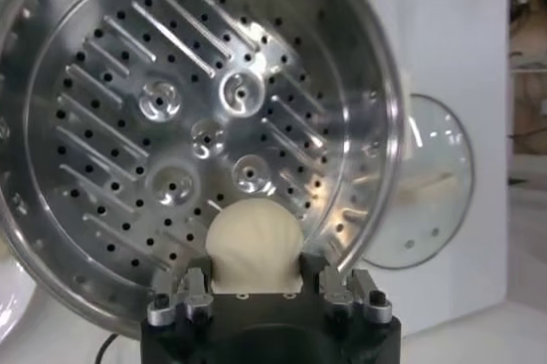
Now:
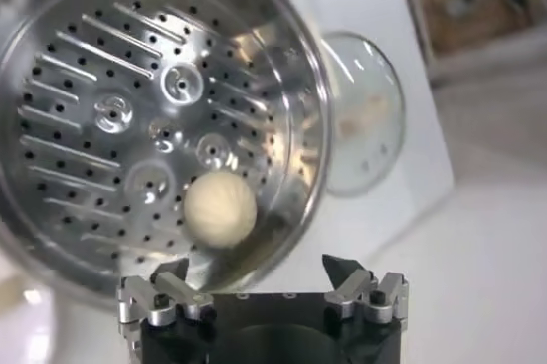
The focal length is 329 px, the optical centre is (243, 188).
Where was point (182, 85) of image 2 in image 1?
[241, 93]
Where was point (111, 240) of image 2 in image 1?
[113, 230]
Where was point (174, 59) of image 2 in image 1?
[241, 64]
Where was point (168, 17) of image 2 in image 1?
[250, 21]
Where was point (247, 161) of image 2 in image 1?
[284, 196]
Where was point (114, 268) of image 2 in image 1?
[105, 261]
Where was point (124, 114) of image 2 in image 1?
[171, 105]
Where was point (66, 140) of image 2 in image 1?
[102, 112]
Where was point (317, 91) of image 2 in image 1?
[387, 144]
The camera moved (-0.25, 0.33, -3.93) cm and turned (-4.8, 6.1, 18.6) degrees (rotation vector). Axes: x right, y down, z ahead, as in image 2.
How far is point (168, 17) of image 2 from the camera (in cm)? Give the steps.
In image 1: (250, 21)
Lens distortion: small
Without the rotation = (250, 21) rotated by (4.8, -6.1, -18.6) degrees = (153, -4)
Shift in y = -4 − 17 = -21 px
Pixels from centre = -4 − 188 = -192 px
Depth = (focal length × move down − pixels from centre × move ahead) ÷ shift = (329 × 0.33 − (-192) × (-3.93)) ÷ (-21) = (108.57 − 754.56) ÷ (-21) = -645.99 ÷ (-21) = 30.8 cm
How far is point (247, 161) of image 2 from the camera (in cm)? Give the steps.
In image 1: (284, 196)
Lens distortion: small
Without the rotation = (284, 196) rotated by (4.8, -6.1, -18.6) degrees = (245, 161)
Shift in x = 245 − 247 = -2 px, too small to triangulate
Depth by eye ≈ 35.2 cm
